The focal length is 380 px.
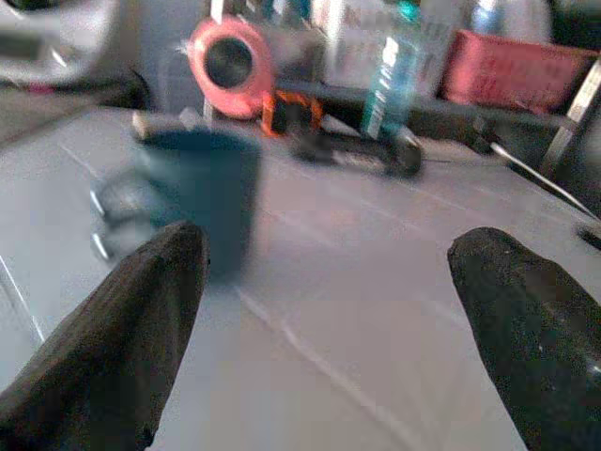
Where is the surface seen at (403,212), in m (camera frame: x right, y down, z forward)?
(0.115, -0.009, 0.414)

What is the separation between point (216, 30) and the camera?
0.600 meters

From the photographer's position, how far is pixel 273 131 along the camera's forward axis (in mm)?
625

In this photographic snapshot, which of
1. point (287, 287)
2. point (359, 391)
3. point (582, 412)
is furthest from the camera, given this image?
point (287, 287)

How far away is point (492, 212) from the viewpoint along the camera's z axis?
1.487 feet

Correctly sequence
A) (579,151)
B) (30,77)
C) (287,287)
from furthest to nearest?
(579,151)
(30,77)
(287,287)

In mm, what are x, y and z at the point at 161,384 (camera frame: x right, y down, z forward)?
(-26, 32, 73)

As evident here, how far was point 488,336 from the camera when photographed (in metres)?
0.082

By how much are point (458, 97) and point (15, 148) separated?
0.712 metres

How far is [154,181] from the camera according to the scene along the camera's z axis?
218 mm

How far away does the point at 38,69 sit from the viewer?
675mm

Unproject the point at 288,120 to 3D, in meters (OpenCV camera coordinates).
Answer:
(-0.016, -0.163, 0.617)

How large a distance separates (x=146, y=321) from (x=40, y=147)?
49.2cm

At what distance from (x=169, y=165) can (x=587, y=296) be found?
19.6 centimetres

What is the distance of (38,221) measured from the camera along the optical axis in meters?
0.302

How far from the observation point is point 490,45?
0.676m

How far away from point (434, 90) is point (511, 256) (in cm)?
71.3

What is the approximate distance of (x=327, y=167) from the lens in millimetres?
513

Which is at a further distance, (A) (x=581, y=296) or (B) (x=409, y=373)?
(B) (x=409, y=373)

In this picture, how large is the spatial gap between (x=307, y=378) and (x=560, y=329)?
0.511ft

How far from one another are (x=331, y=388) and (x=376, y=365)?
3.2 centimetres

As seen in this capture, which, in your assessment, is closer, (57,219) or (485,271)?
(485,271)

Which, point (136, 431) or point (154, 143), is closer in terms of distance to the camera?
point (136, 431)
